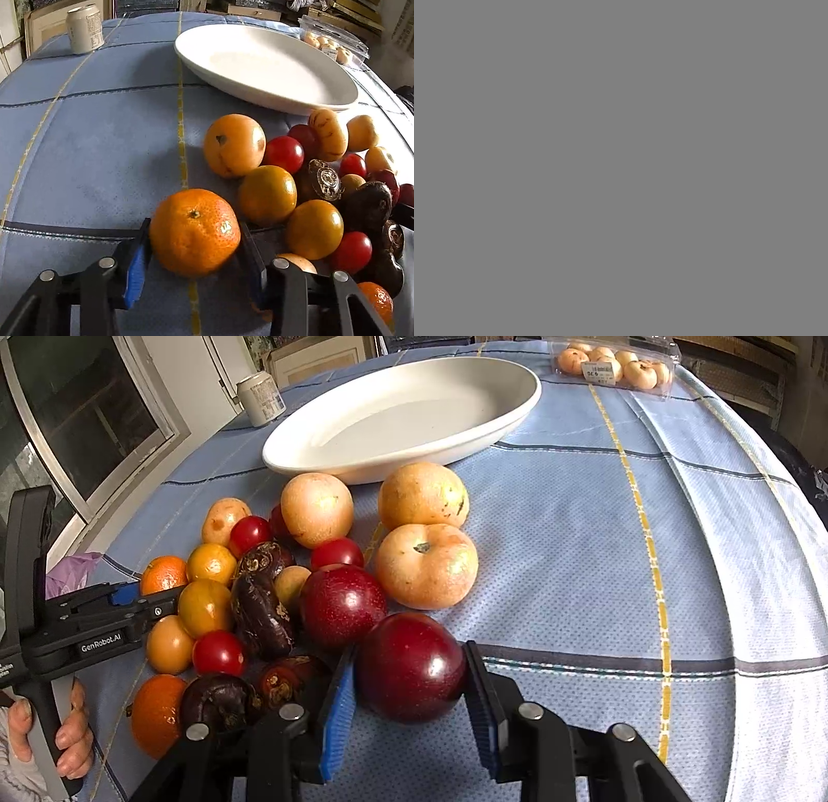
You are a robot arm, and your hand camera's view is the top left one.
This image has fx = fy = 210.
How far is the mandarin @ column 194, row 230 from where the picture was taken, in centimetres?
9.1 centimetres.
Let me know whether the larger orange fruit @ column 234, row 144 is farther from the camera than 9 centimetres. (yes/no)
Yes.
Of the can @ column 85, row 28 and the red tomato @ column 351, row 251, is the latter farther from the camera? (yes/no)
No.
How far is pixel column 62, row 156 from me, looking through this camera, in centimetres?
15.2 centimetres.
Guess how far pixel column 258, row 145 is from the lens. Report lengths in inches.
5.2 inches.
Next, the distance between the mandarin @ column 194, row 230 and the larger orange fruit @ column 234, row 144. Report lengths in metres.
0.062 metres.
